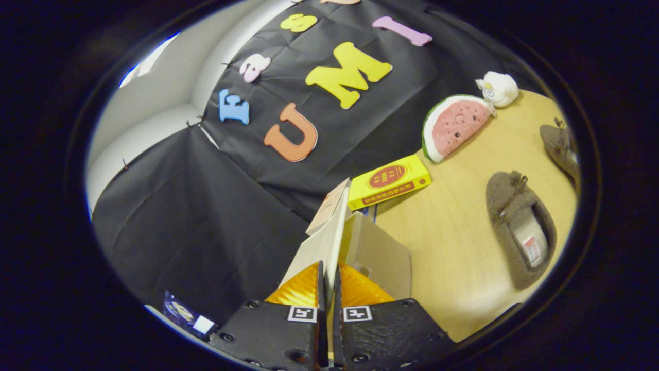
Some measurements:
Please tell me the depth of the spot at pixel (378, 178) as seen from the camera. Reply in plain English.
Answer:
538 millimeters, roughly.
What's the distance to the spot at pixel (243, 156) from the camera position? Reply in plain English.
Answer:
The spot at pixel (243, 156) sits about 1009 millimeters away.
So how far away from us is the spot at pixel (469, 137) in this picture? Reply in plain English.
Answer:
353 millimeters from the camera.
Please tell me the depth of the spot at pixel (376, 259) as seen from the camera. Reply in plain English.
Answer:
Maybe 216 millimeters.
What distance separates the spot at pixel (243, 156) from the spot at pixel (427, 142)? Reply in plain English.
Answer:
They're about 1084 millimeters apart.
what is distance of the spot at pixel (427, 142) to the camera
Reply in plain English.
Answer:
433 millimeters, roughly.
